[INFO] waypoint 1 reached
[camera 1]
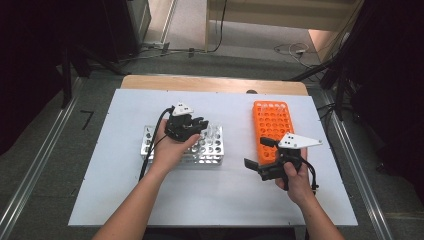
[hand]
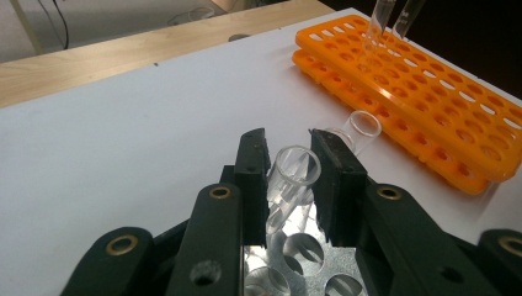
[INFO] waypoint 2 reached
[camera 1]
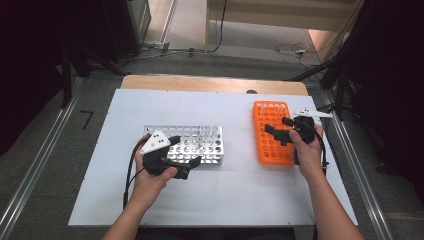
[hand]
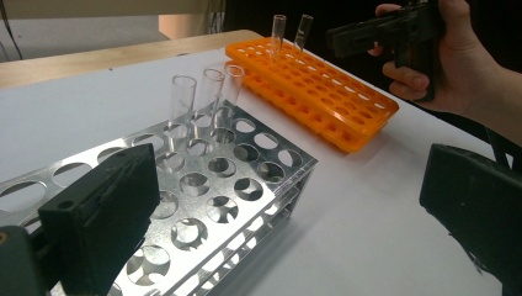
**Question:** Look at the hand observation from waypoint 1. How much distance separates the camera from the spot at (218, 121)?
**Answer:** 10.3 inches

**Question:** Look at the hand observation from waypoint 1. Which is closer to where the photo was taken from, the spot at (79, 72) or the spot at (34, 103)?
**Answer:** The spot at (34, 103)

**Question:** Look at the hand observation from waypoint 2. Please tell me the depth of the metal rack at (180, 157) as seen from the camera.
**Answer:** 6.9 inches

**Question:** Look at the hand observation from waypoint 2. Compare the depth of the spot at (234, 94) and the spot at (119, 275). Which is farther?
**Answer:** The spot at (234, 94)

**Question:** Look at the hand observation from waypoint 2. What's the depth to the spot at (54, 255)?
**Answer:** 2.1 inches

